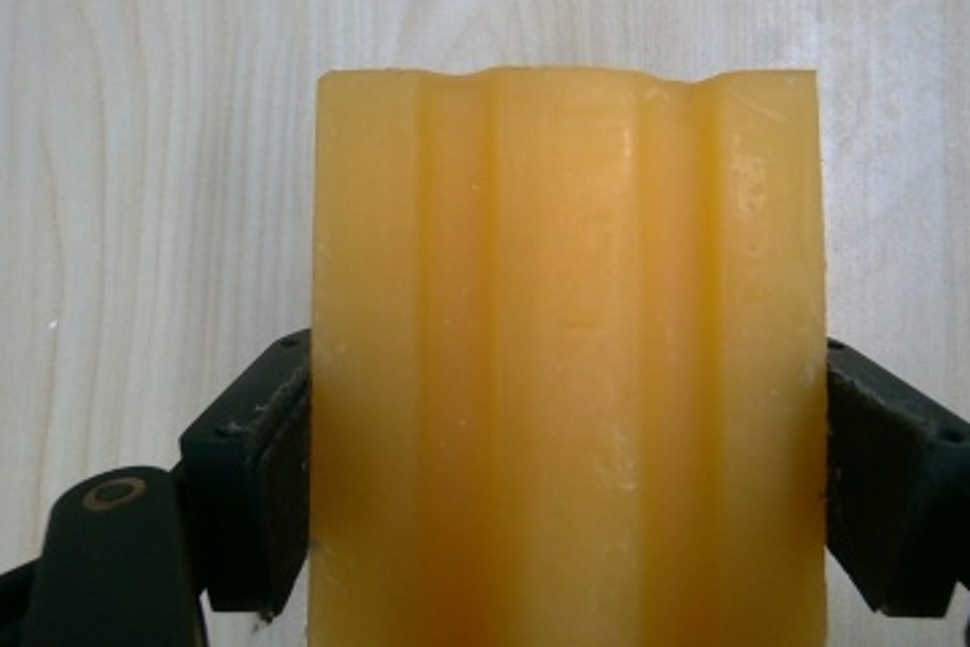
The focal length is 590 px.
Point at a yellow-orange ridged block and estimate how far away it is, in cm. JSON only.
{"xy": [569, 354], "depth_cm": 7.1}
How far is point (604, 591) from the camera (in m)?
0.071
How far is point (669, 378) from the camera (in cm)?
7.3
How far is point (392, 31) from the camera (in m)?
0.176
